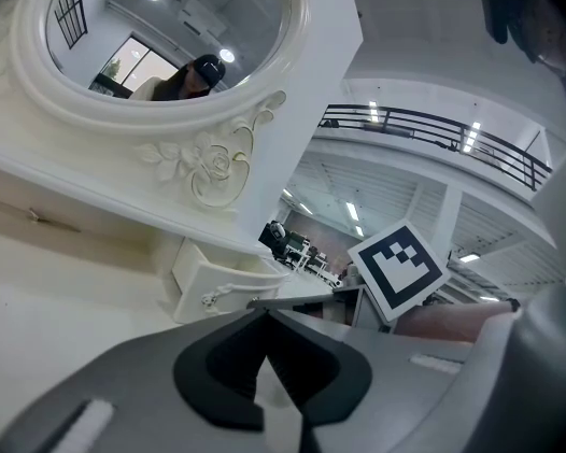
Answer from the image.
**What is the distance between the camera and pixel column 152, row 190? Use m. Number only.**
0.217

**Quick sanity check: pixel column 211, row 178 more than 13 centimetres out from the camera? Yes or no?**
yes

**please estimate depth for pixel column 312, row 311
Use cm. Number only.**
14.6

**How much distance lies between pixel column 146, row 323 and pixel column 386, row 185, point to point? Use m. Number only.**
3.558

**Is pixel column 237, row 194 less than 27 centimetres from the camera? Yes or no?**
no

